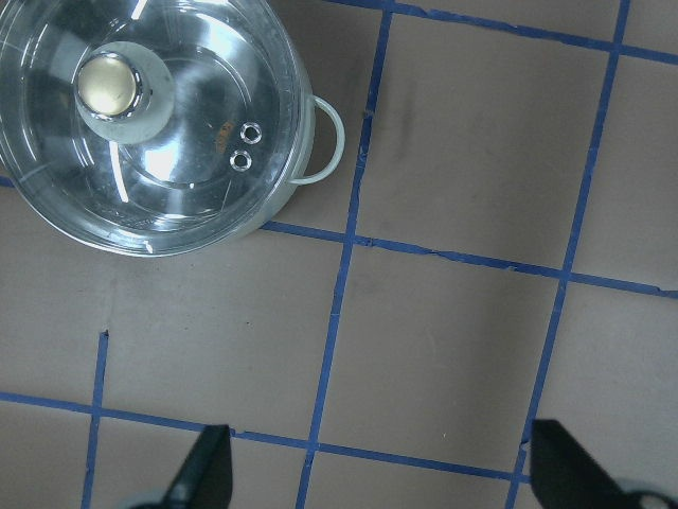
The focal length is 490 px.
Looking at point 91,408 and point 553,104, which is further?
point 91,408

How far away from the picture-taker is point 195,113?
1.390 feet

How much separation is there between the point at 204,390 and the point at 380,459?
0.211 meters

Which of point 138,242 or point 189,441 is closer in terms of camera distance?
point 138,242

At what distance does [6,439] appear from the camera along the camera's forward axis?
0.554m

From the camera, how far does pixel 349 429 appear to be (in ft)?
1.806

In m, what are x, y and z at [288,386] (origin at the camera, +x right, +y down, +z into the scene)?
(-0.058, 0.145, 0.544)

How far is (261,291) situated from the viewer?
52.9 centimetres

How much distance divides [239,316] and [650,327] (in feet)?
1.465

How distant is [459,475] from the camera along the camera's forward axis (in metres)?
0.558

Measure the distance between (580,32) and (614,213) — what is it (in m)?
0.188

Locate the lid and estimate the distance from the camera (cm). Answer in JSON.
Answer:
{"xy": [202, 180], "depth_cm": 42.9}

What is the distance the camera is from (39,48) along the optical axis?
38.6 cm

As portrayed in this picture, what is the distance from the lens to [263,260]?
0.525 metres

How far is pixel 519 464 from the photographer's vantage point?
1.824ft

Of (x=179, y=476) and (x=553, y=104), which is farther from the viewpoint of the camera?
(x=553, y=104)

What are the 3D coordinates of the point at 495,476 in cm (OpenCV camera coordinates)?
(17.4, 25.2, 55.8)

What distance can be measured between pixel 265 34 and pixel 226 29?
7.9 cm
